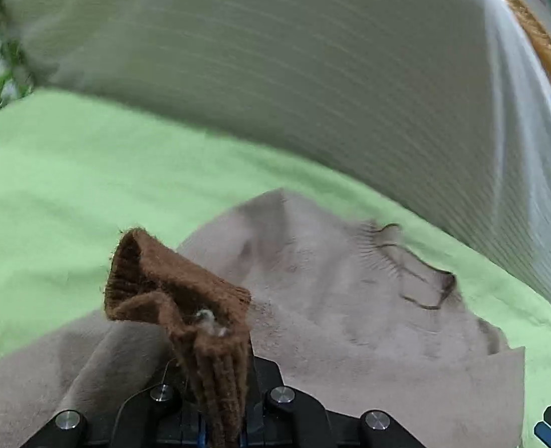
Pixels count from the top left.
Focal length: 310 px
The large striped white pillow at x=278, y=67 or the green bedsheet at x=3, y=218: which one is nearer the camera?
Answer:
the green bedsheet
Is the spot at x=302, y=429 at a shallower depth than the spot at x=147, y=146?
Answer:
yep
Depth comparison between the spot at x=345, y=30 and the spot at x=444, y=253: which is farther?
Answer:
the spot at x=444, y=253
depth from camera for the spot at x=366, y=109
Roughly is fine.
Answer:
roughly 30 centimeters
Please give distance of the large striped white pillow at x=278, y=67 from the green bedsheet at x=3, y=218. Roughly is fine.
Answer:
roughly 28 centimeters
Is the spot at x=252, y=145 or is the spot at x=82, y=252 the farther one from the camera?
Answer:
the spot at x=252, y=145
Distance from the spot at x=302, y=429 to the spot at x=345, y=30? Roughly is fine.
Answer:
roughly 30 centimeters
